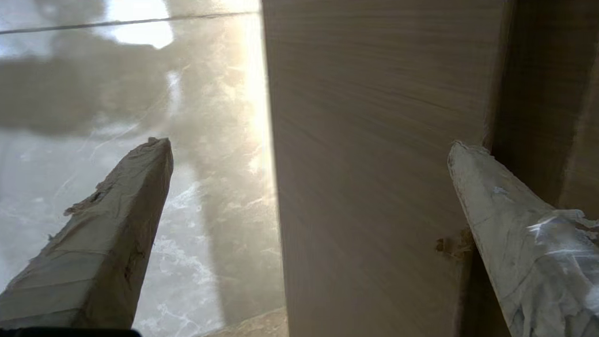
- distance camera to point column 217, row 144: 54 cm
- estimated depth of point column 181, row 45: 47 cm
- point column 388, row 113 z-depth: 18 cm
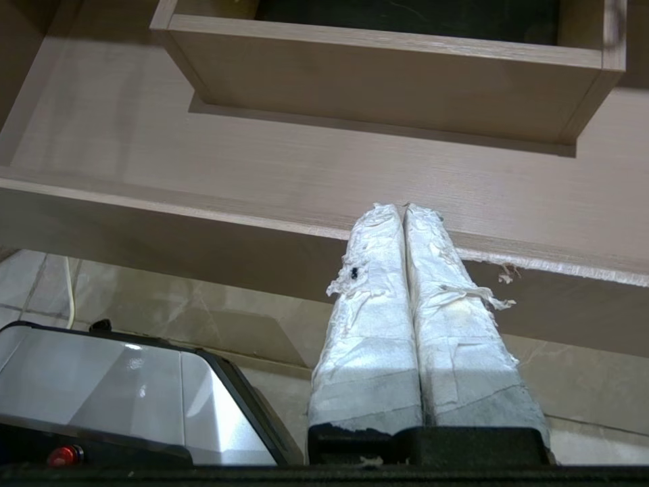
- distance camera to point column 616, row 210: 39 cm
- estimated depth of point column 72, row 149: 52 cm
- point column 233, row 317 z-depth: 67 cm
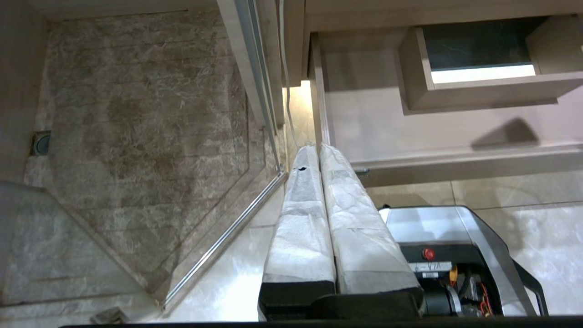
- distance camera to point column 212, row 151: 100 cm
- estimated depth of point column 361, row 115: 79 cm
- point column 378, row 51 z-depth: 83 cm
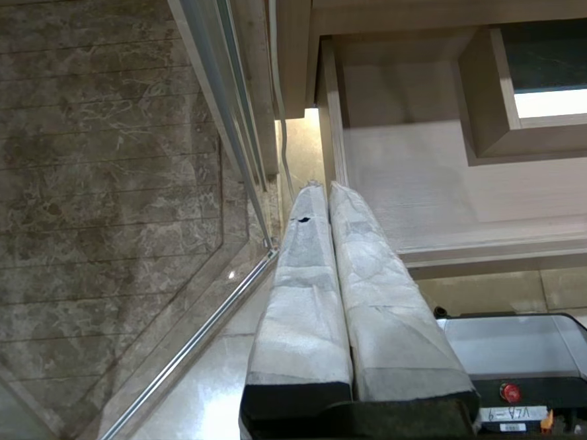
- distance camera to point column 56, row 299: 87 cm
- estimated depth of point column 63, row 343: 85 cm
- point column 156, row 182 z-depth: 94 cm
